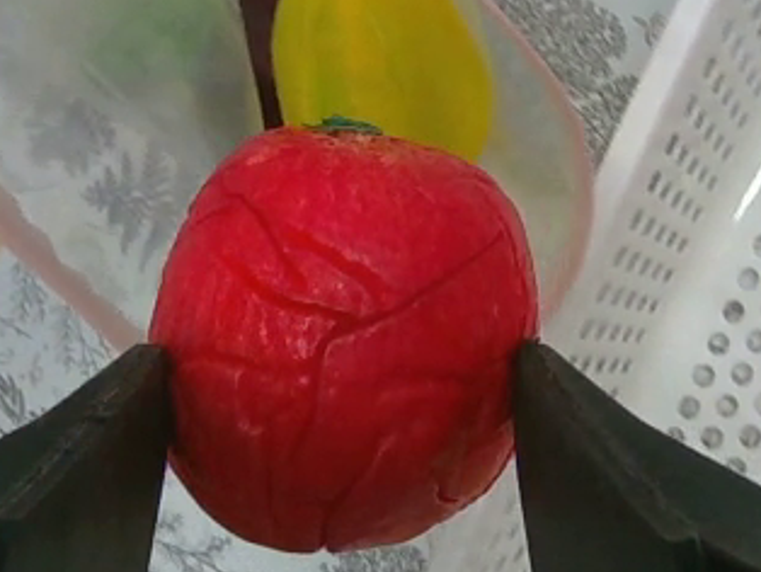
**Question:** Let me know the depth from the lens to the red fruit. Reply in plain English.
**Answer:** I'd say 12.9 cm.

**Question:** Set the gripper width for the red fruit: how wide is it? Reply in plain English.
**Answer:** I'd say 5.4 cm.

